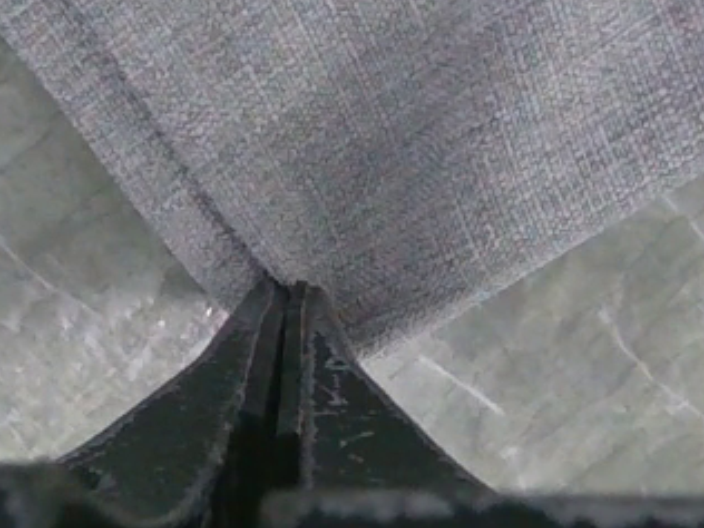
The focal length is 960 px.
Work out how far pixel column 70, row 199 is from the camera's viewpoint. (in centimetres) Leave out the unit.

14.4

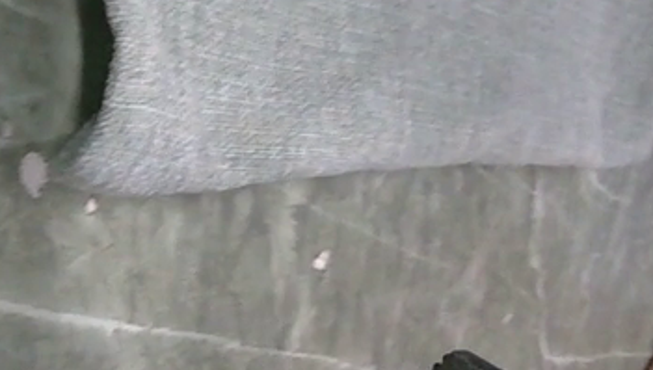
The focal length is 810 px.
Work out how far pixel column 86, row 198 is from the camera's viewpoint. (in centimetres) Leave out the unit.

15.6

